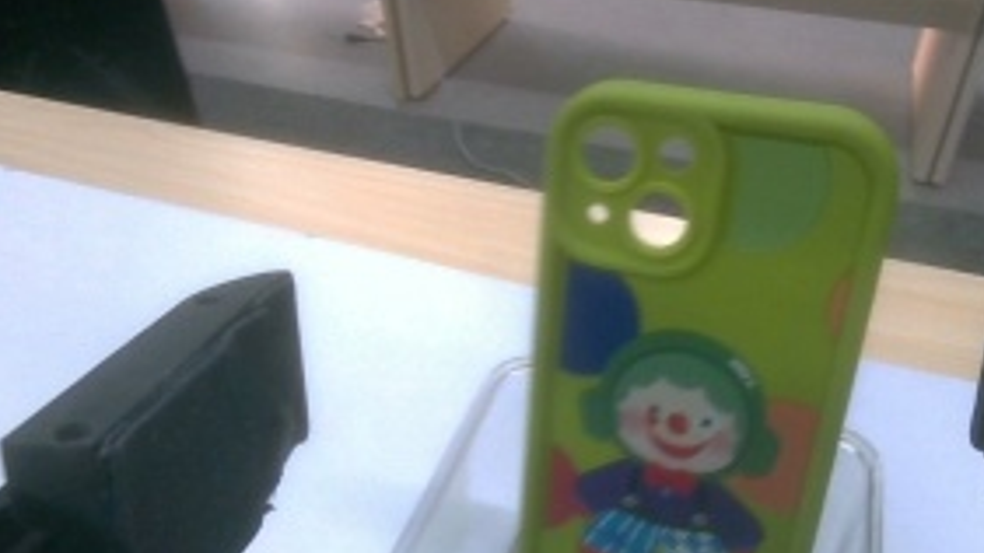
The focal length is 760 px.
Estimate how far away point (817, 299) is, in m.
0.168
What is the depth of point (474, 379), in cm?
30.2
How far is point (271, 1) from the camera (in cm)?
236.3
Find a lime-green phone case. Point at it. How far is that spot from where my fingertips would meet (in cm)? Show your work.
Where the fingertips would meet: pixel (627, 297), depth ≈ 11.2 cm
Lime-green phone case: pixel (702, 358), depth ≈ 18.0 cm
Forward = object depth − fingertip depth = 18.0 − 11.2 = 6.8 cm
Right of the fingertips ≈ 2.3 cm
Down from the fingertips ≈ 1.8 cm
Distance = √(forward² + right² + down²) = √(6.8² + 2.3² + 1.8²) = 7.4 cm
